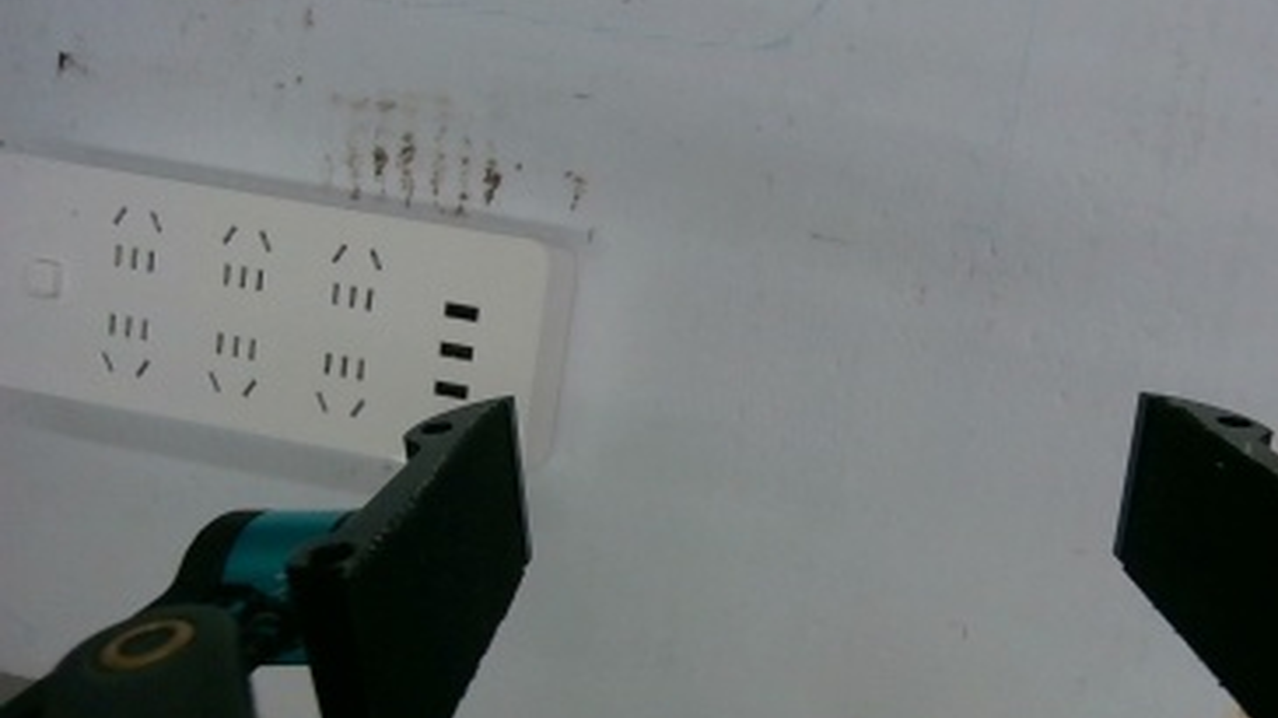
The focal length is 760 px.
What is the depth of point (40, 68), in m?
0.298
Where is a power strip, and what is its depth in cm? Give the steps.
Position in the image: (292, 320)
Opposite edges: (253, 432), (292, 201)
Apparent size = sqrt((292 - 253)**2 + (432 - 201)**2) = 234 px
Actual size ~ 8.4 cm
Depth = focal length * actual size / apparent size = 760 * 8.4 / 234 = 27.3 cm
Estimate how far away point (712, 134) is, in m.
0.278
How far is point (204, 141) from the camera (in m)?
0.295
